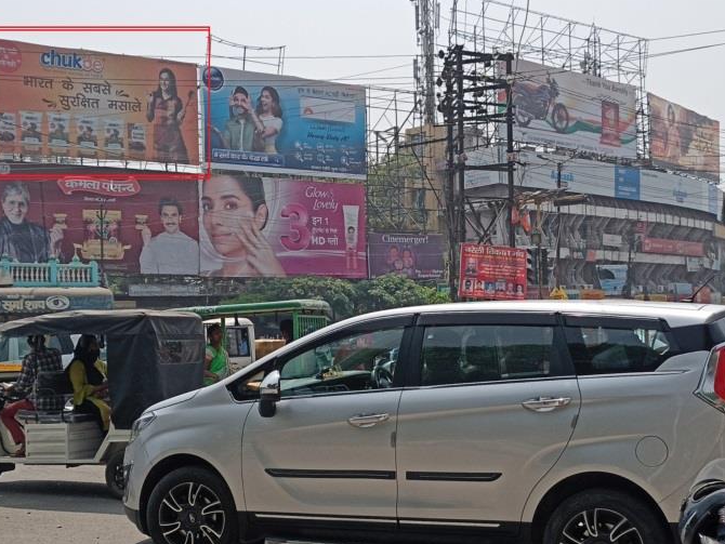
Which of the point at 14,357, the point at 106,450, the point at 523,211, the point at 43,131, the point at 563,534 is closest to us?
the point at 563,534

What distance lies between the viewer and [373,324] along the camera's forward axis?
6.67 metres

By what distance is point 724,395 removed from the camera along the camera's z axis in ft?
18.6

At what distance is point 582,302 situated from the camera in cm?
635

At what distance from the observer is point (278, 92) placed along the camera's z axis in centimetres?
5299

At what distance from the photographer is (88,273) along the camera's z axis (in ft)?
137

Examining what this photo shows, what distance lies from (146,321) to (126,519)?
2.19 metres

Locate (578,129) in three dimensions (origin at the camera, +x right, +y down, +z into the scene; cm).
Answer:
(1405, -930, 6698)

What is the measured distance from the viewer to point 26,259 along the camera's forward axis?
145 feet

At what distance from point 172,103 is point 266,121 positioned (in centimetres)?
529

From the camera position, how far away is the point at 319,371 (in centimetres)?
684

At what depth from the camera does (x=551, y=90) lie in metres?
64.4

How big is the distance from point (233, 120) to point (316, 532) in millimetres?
46253

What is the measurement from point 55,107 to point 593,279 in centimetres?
4277

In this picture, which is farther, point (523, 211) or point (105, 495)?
point (523, 211)

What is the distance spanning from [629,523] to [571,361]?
3.23ft

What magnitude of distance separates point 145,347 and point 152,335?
138 millimetres

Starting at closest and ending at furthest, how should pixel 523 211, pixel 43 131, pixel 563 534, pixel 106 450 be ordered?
pixel 563 534, pixel 106 450, pixel 523 211, pixel 43 131

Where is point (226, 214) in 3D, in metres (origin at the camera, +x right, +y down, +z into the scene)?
(-6.75, -2.85, 50.11)

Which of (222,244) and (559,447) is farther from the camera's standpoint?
(222,244)

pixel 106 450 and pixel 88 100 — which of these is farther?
pixel 88 100

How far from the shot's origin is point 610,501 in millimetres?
5755

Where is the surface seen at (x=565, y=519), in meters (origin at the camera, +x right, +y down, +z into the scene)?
(1.17, 1.43, 5.85)
